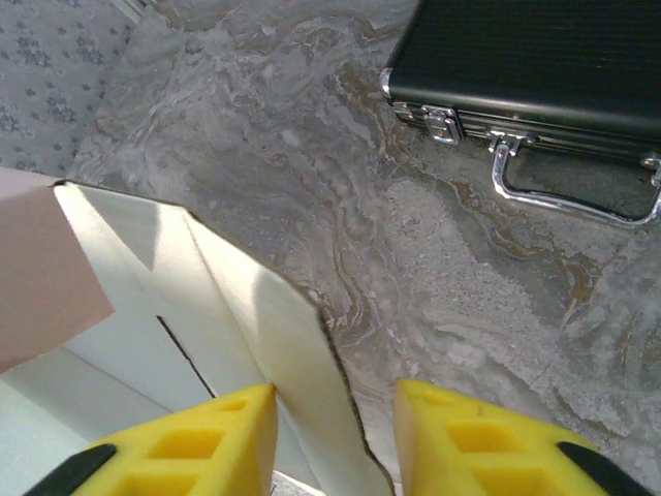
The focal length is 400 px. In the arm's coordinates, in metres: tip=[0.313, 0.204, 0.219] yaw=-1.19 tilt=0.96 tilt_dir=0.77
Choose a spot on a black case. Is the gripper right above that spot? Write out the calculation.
Black case: at (554, 74)
Going straight down, the gripper lands at: (336, 401)
Offset right in the image ≈ 0.080 m
Offset up in the image ≈ 0.184 m
Image right, in the arm's axes = (cos(yaw), sin(yaw)) = (cos(-1.19), sin(-1.19)) = (0.372, -0.928)
Image up, in the arm's axes = (-sin(yaw), cos(yaw)) = (0.928, 0.372)
Move = offset right * image right + offset up * image up = 0.080 * (0.372, -0.928) + 0.184 * (0.928, 0.372) = (0.201, -0.006) m
Goal = tip + move = (0.313, 0.204) + (0.201, -0.006) = (0.514, 0.198) m
Length of the move = sqrt(0.201^2 + (-0.006)^2) = 0.201 m
Lined up (within 0.02 m)? 0.201 >= 0.02, so no
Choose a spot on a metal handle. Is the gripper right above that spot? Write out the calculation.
Metal handle: at (506, 145)
Going straight down, the gripper lands at: (336, 401)
Offset right in the image ≈ 0.046 m
Offset up in the image ≈ 0.169 m
Image right, in the arm's axes = (cos(yaw), sin(yaw)) = (cos(-1.19), sin(-1.19)) = (0.372, -0.928)
Image up, in the arm's axes = (-sin(yaw), cos(yaw)) = (0.928, 0.372)
Move = offset right * image right + offset up * image up = 0.046 * (0.372, -0.928) + 0.169 * (0.928, 0.372) = (0.174, 0.020) m
Goal = tip + move = (0.313, 0.204) + (0.174, 0.020) = (0.487, 0.224) m
Length of the move = sqrt(0.174^2 + 0.020^2) = 0.175 m
Lined up (within 0.02 m)? 0.175 >= 0.02, so no
